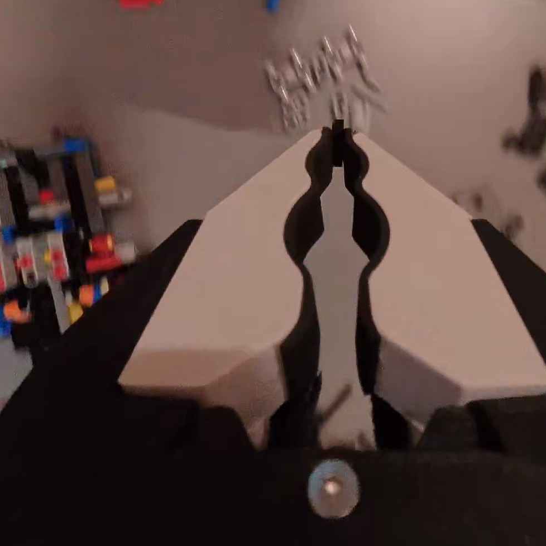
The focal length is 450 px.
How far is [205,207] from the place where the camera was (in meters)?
0.268

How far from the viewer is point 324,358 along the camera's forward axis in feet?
0.917

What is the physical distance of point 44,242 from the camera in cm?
24.8

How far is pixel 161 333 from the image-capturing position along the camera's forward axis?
7.8cm

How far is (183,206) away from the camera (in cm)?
27.0

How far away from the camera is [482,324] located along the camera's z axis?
0.072 meters

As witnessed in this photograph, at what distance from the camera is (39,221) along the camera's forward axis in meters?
0.273

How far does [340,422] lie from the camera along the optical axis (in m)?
0.286

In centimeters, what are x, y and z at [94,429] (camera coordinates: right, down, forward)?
(-2.2, 1.9, 6.8)

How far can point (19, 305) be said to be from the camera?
26.7 centimetres
